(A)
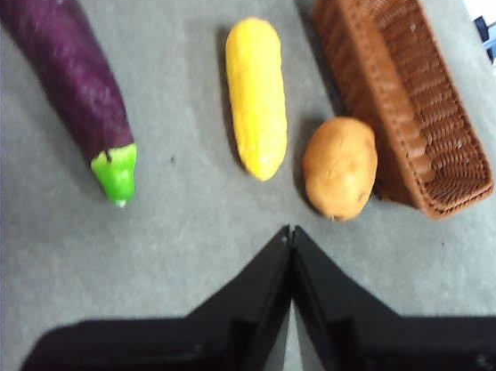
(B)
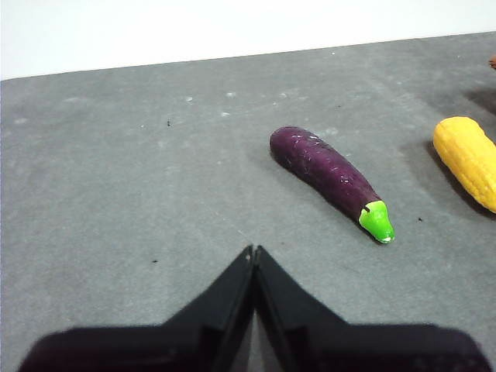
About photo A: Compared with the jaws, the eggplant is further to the left in the image.
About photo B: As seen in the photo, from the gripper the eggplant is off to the right.
